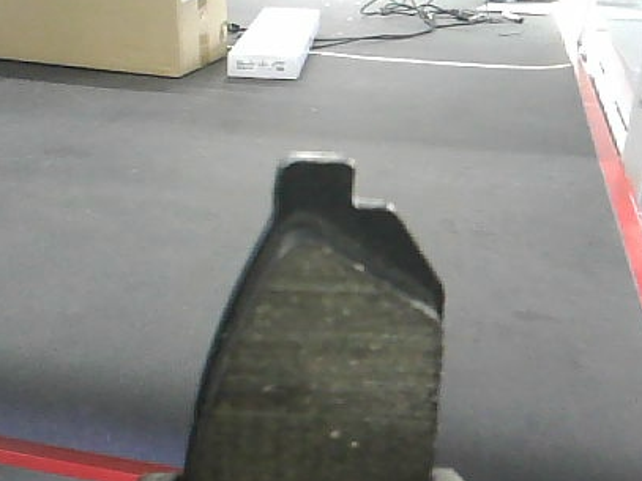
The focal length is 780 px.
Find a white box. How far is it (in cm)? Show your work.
Location: (273, 48)
Endpoints: (238, 41), (312, 44)
Size in pixels = sqrt((312 - 238)^2 + (44 - 41)^2) = 74 px
Actual size ≈ 14.8 cm
Depth = focal length * actual size / size in pixels = 780 * 14.8 / 74 = 156.0 cm
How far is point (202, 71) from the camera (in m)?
1.52
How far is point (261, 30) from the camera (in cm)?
166.4
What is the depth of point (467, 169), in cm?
104.4
